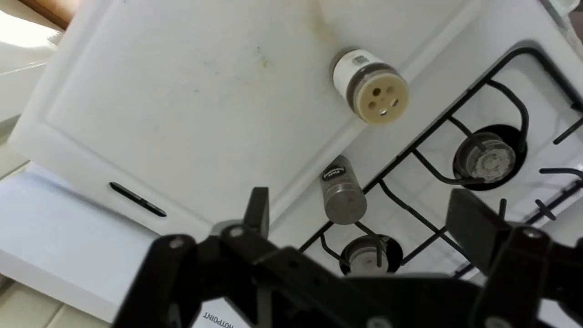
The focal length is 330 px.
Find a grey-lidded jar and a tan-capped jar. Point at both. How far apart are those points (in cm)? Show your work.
Grey-lidded jar: at (341, 187), depth ≈ 35.2 cm
Tan-capped jar: at (371, 86), depth ≈ 23.8 cm
Gap across the image ≈ 7.9 cm
Depth gap = 35.2 − 23.8 = 11.4 cm
Straight-line distance = √(gap across the image² + depth gap²) = √(7.9² + 11.4²) = 13.9 cm
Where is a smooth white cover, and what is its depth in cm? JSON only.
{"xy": [181, 127], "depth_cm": 35.7}
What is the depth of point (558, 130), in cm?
44.2
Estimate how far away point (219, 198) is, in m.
0.401
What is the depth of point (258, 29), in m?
0.317
